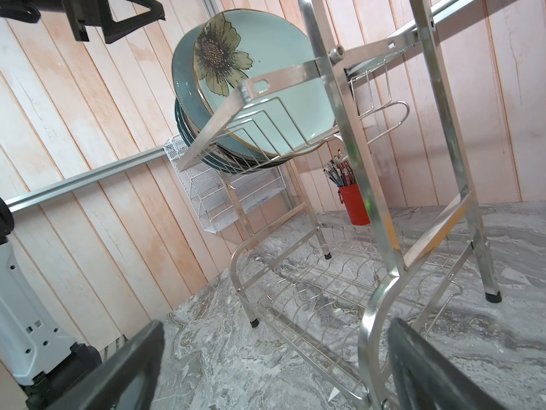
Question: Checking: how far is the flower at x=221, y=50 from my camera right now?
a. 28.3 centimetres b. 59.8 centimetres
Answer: a.

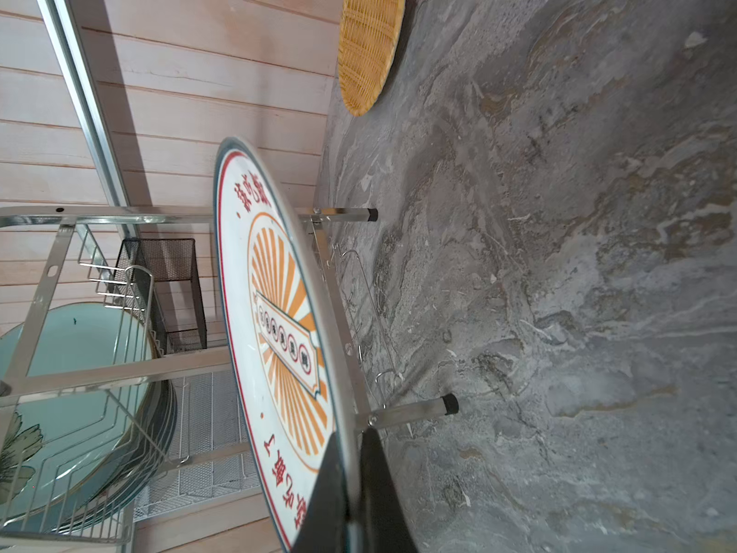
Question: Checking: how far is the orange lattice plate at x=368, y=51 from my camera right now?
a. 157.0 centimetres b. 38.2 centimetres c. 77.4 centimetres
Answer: b.

